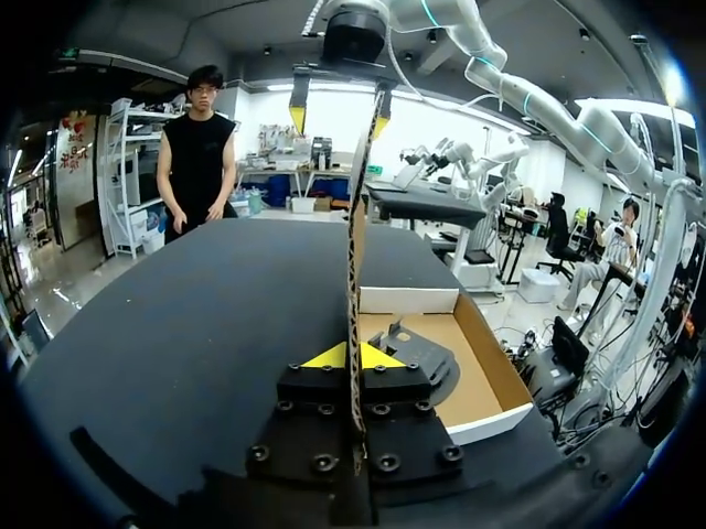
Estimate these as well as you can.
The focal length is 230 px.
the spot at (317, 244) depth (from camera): 20.8 inches
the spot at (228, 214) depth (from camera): 45.0 inches
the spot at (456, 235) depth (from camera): 87.4 inches
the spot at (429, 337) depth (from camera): 9.6 inches
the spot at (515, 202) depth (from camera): 153.6 inches
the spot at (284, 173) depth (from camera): 162.9 inches
